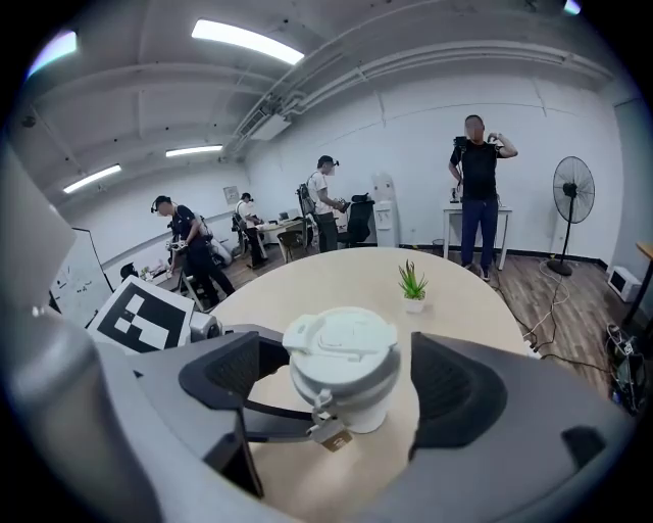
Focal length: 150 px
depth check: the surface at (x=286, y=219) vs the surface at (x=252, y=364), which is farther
The surface at (x=286, y=219).
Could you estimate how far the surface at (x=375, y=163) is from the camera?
2.18 m.
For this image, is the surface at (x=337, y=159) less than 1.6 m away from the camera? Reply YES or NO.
NO.
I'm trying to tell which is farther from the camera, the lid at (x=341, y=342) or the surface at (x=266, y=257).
The surface at (x=266, y=257).
